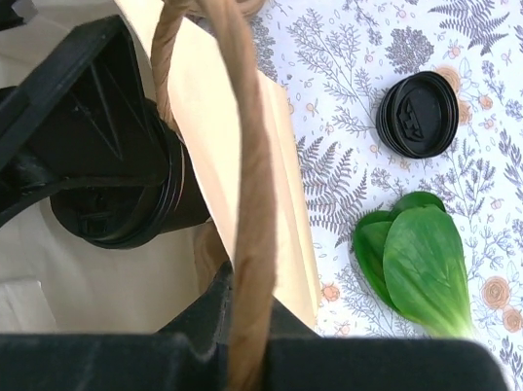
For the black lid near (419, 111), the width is 9.8 cm.
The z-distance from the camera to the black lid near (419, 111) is 42.6 cm.
